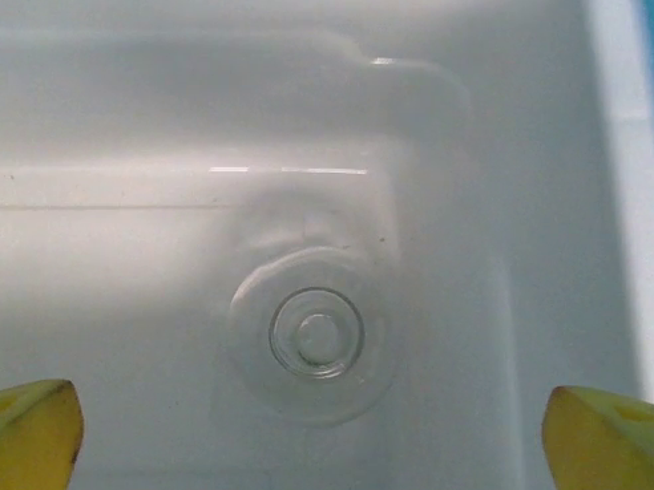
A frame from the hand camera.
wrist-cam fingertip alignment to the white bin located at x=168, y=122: 66 millimetres to the left, then 6 millimetres up
